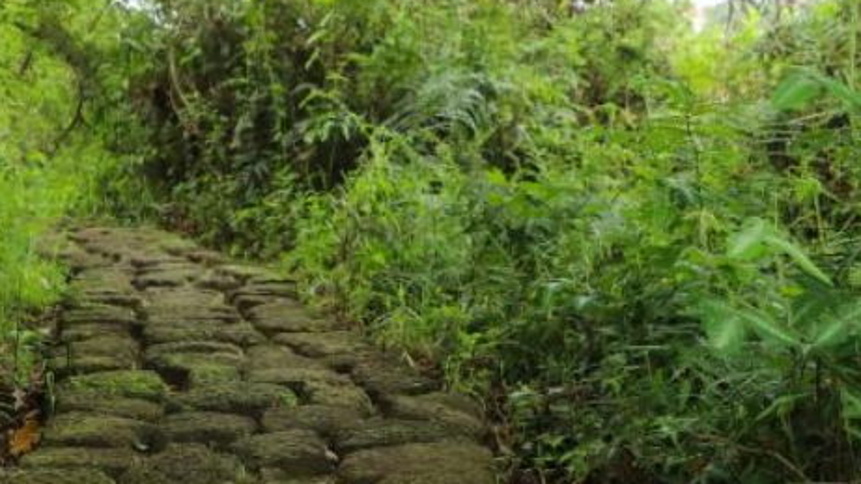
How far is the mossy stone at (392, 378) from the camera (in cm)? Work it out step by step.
Opposite edges: (352, 378), (431, 378)
Physical size ≈ 25.5 cm
Size in pixels = 431 − 352 = 79 px
Focal length ≈ 1300 px
Depth = focal length × physical size / size in pixels = 1300 × 25.5 / 79 = 419.6 cm
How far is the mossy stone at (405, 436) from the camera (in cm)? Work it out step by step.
Opposite edges: (332, 446), (474, 434)
Physical size ≈ 39.0 cm
Size in pixels = √((474 − 332)² + (446 − 434)²) = 143 px
Depth = focal length × physical size / size in pixels = 1300 × 39.0 / 143 = 354.5 cm
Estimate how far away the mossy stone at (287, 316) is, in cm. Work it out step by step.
Opposite edges: (250, 320), (313, 314)
Physical size ≈ 25.3 cm
Size in pixels = √((313 − 250)² + (320 − 314)²) = 63 px
Depth = focal length × physical size / size in pixels = 1300 × 25.3 / 63 = 522.1 cm
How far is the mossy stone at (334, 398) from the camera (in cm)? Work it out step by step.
Opposite edges: (303, 389), (374, 407)
Physical size ≈ 22.4 cm
Size in pixels = √((374 − 303)² + (407 − 389)²) = 73 px
Depth = focal length × physical size / size in pixels = 1300 × 22.4 / 73 = 398.9 cm
